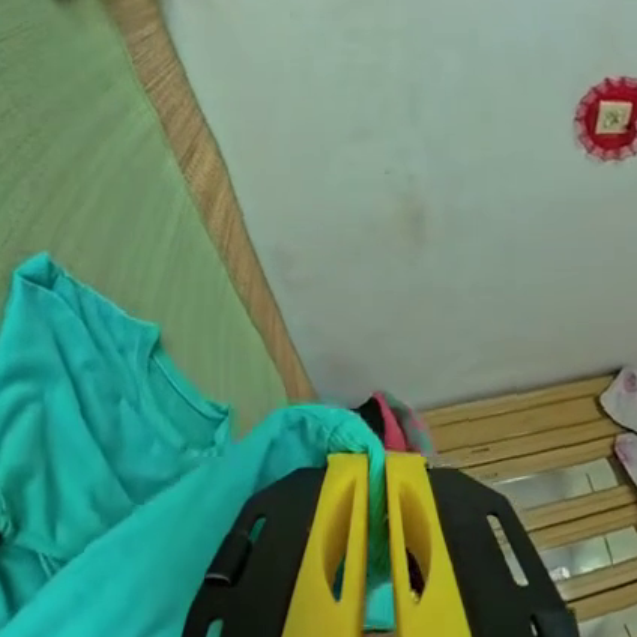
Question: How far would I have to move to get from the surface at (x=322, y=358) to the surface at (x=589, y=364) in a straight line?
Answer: 1.98 m

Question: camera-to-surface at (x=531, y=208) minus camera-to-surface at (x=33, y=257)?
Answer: 1.27 m

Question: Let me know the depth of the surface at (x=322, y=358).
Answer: 2.41 m

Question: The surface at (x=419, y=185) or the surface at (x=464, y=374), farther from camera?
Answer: The surface at (x=464, y=374)

